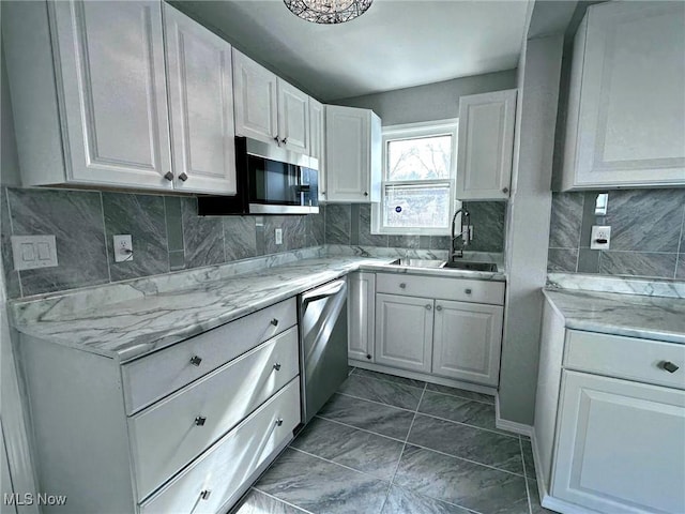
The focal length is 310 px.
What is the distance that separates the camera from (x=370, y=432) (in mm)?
1894

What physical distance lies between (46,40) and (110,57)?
6.5 inches

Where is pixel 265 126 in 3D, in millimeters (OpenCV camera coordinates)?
(-456, -775, 1869)

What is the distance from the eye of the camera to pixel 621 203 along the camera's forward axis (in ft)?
5.27

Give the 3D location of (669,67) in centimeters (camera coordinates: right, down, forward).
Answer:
(135, -78, 130)

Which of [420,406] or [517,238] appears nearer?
[517,238]

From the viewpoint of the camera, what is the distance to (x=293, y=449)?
176cm

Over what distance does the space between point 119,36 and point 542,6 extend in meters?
1.72

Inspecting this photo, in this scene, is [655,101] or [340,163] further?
[340,163]

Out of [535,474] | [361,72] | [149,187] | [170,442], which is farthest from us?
[361,72]

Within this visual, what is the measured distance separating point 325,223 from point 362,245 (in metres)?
0.45

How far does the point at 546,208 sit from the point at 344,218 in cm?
184

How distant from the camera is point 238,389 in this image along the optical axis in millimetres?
1337

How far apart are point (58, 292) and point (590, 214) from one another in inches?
97.3

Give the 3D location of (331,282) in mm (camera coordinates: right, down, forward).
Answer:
(-75, 167, 2088)

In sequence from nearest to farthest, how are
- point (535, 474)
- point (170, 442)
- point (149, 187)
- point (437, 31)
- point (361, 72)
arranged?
point (170, 442)
point (149, 187)
point (535, 474)
point (437, 31)
point (361, 72)

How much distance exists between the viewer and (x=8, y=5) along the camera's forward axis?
1.00 meters

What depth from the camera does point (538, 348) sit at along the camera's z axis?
70.6 inches

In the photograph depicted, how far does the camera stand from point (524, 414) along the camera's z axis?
6.16 feet

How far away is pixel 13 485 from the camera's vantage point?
111 cm

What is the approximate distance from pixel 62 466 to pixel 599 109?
2573mm

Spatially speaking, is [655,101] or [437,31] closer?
[655,101]

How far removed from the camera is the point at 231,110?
1.62 m
